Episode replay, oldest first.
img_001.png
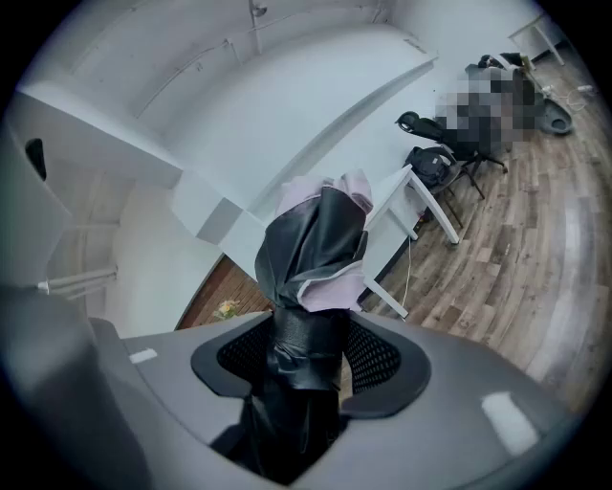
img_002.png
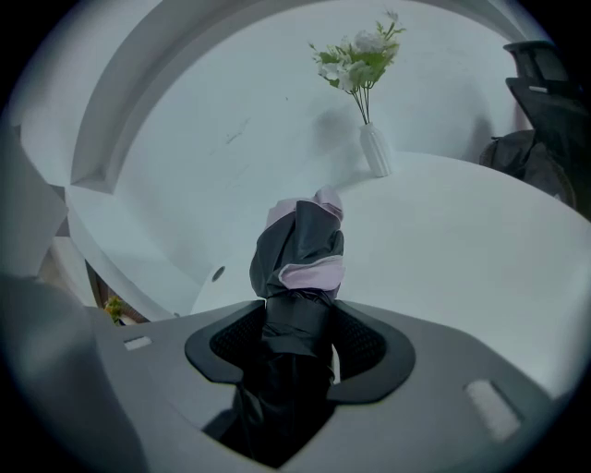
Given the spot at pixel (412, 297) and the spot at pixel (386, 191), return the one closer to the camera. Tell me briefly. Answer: Looks like the spot at pixel (412, 297).
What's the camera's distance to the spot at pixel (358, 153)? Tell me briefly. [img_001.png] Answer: Somewhere near 131 centimetres.
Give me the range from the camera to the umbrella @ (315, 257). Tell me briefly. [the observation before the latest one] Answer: 10 centimetres, roughly.
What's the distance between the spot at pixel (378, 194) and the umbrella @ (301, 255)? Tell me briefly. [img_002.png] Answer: approx 25 centimetres
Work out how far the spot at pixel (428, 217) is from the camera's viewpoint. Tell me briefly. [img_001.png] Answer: Maybe 134 centimetres.
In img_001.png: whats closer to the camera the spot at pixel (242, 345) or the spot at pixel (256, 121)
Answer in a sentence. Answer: That would be the spot at pixel (242, 345).
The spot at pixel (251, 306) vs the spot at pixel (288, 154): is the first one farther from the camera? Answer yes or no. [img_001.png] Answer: yes
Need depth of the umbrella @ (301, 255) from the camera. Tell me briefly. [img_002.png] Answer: Roughly 10 centimetres from the viewpoint.
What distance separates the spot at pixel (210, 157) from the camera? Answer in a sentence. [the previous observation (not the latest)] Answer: The spot at pixel (210, 157) sits about 114 centimetres away.
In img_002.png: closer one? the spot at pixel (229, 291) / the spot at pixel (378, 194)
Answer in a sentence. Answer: The closer one is the spot at pixel (378, 194).
